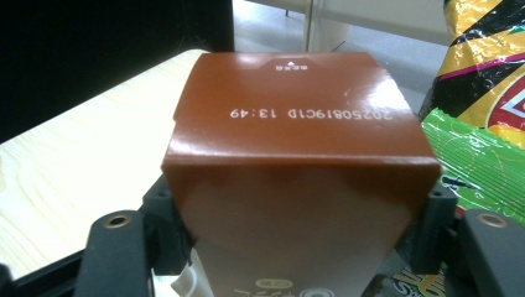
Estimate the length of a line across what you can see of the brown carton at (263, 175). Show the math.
True span ≈ 5.8 cm
Endpoints: (164, 175), (438, 175)
Apparent span = 438 - 164 = 274 px
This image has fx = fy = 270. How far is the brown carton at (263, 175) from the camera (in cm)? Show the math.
Distance = focal length · true span / apparent span = 270 · 5.8 / 274 = 5.7 cm
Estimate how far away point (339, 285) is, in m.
0.095
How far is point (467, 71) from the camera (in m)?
0.122
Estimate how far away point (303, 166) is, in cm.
5.4
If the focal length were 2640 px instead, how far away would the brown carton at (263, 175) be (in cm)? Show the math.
Distance = focal length · true span / apparent span = 2640 · 5.8 / 274 = 55.9 cm
